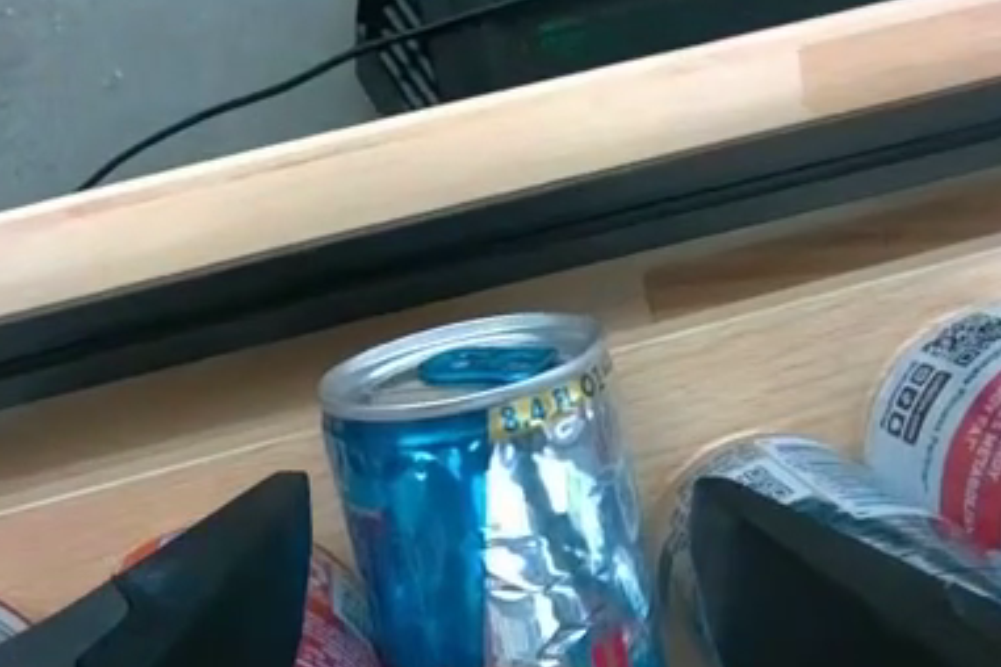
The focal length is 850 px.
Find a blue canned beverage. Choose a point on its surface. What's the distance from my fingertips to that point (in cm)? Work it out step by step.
Where the fingertips would meet: pixel (504, 511), depth ≈ 11.0 cm
Blue canned beverage: pixel (484, 476), depth ≈ 13.3 cm
Ahead = object depth - fingertip depth = 13.3 - 11.0 = 2.3 cm
Right of the fingertips ≈ -0.1 cm
Down from the fingertips ≈ -0.1 cm
Distance = √(ahead² + right² + down²) = √(2.3² + (-0.1)² + (-0.1)²) = 2.3 cm
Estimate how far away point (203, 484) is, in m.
0.180
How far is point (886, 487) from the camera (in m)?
0.166
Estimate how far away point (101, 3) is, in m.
0.945
